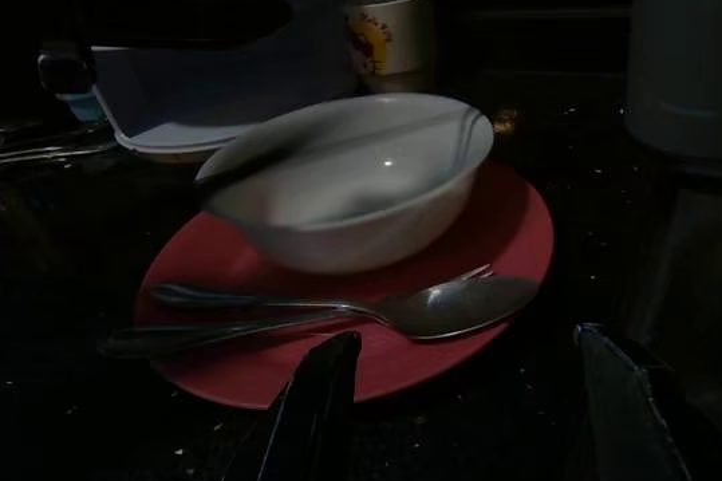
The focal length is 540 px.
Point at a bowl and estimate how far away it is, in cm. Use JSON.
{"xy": [377, 173], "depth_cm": 33.4}
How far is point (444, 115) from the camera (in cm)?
31.8
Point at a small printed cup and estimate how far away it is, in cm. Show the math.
Pixel: (391, 16)
Endpoints: (349, 38), (434, 35)
Size in the image = √((434 - 349)² + (38 - 35)²) = 85 px
True size ≈ 7.3 cm
Depth = focal length · true size / size in the image = 540 · 7.3 / 85 = 46.4 cm
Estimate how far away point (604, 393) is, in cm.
9.5
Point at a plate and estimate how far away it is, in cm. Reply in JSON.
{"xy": [504, 231], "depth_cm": 27.7}
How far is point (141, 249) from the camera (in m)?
0.33
